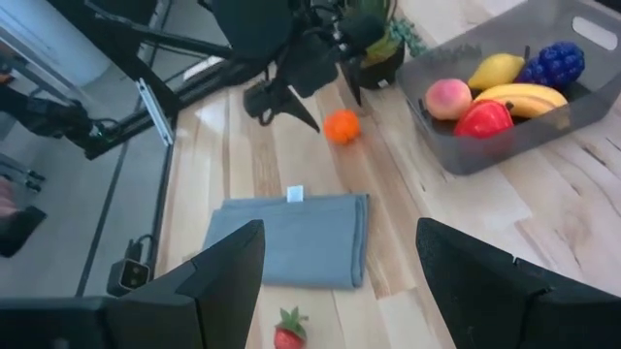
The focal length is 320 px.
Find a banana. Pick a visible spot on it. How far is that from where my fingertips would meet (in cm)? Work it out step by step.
Where the fingertips would meet: pixel (342, 230), depth ≈ 10.9 cm
Banana: pixel (534, 98), depth ≈ 33.6 cm
Ahead = object depth - fingertip depth = 33.6 - 10.9 = 22.7 cm
Right of the fingertips ≈ 22.8 cm
Down from the fingertips ≈ -10.3 cm
Total distance = sqrt(ahead^2 + right^2 + down^2) = sqrt(22.7^2 + 22.8^2 + (-10.3)^2) = 33.8 cm
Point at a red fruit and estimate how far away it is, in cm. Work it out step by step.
Location: (486, 120)
Edges: (483, 100), (483, 138)
Span in the image = 138 - 100 = 38 px
Physical span ≈ 4.2 cm
Distance = focal length * physical span / span in the image = 320 * 4.2 / 38 = 35.4 cm
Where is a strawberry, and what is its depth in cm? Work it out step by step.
Location: (296, 334)
Edges: (275, 327), (303, 329)
Span in the image = sqrt((303 - 275)^2 + (329 - 327)^2) = 28 px
Physical span ≈ 2.9 cm
Distance = focal length * physical span / span in the image = 320 * 2.9 / 28 = 33.1 cm
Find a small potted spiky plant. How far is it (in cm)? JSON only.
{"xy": [382, 62], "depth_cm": 44.5}
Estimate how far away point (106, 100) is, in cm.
342.1
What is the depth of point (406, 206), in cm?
37.0
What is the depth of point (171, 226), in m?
0.527
